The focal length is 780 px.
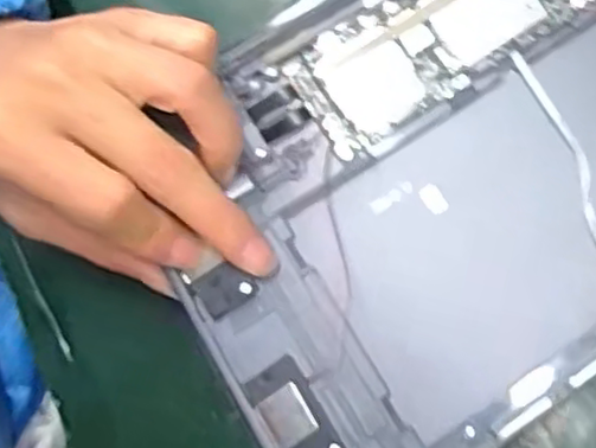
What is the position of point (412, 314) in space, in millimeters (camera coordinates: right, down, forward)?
(40, 31, 270)

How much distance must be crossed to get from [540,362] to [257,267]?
100 millimetres

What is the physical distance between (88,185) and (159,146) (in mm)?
24

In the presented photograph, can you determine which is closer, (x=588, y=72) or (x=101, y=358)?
(x=588, y=72)

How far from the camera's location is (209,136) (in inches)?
10.19

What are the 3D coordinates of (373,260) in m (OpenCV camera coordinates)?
(0.027, 0.012, 0.276)

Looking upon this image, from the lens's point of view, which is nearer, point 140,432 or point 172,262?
point 172,262

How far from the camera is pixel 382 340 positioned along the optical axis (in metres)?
0.269

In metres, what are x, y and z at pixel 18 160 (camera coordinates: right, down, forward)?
(-0.080, -0.020, 0.249)

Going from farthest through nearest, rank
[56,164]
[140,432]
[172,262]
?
[140,432] → [172,262] → [56,164]

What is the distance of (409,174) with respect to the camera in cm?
27.7

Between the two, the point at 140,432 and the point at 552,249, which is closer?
the point at 552,249

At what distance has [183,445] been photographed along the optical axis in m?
0.301

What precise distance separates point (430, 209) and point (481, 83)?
51mm

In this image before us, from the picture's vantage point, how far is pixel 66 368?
31.5 cm

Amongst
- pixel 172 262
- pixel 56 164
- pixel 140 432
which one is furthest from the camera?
pixel 140 432

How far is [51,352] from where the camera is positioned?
12.57 inches

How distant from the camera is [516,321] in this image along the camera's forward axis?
0.262 meters

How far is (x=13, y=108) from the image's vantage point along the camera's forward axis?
0.820 feet

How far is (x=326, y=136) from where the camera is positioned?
284 millimetres

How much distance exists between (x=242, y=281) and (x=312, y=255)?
0.025 m

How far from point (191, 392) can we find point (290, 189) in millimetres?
83

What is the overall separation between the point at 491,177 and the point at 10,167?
153 millimetres
